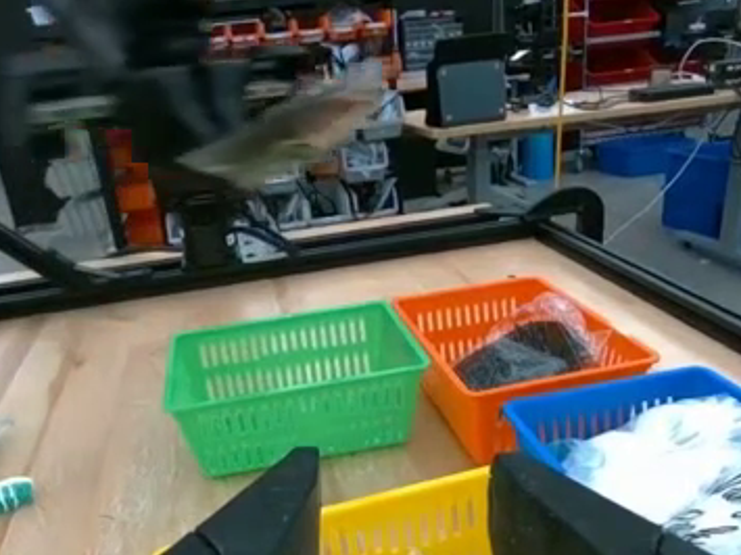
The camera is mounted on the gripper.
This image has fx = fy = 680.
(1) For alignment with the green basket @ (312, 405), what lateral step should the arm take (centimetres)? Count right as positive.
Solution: -2.3
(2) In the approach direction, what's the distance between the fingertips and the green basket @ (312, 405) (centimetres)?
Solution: 25.7
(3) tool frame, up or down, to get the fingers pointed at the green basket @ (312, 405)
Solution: down
